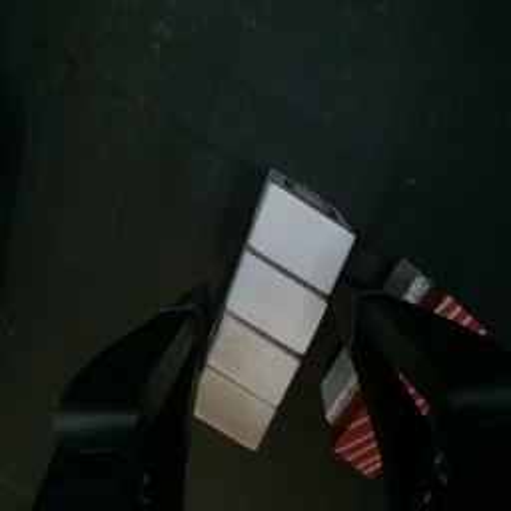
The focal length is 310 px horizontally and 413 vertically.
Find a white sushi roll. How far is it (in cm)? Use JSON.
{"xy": [280, 300], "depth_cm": 13.1}
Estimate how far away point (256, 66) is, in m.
0.143
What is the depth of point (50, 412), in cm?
20.4
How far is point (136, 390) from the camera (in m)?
0.073
